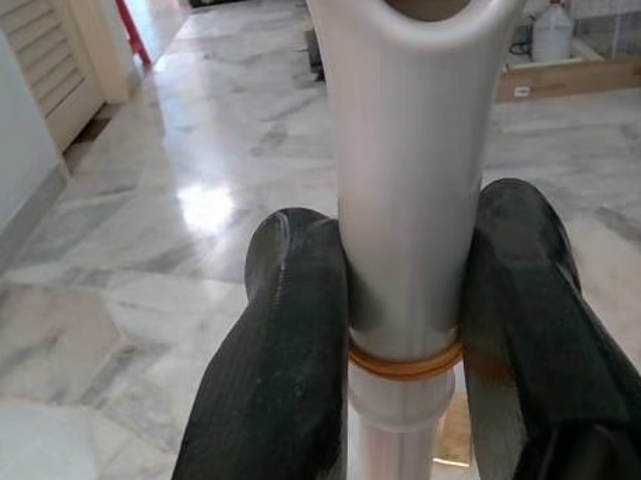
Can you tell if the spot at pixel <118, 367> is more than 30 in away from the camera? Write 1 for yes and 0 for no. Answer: 1
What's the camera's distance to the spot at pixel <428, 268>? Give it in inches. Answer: 3 in
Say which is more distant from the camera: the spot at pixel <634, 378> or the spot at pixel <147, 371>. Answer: the spot at pixel <147, 371>
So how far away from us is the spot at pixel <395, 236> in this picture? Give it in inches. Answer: 3 in
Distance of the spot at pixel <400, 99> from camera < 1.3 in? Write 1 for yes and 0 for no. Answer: 0
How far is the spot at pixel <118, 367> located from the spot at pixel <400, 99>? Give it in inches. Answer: 50 in
